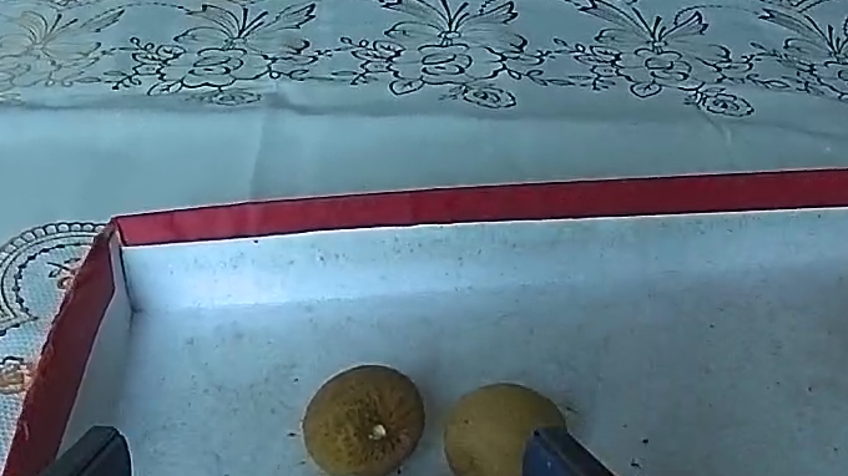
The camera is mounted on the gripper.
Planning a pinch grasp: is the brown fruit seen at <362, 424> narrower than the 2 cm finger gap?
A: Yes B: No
B
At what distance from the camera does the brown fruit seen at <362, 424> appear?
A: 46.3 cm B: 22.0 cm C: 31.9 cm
B
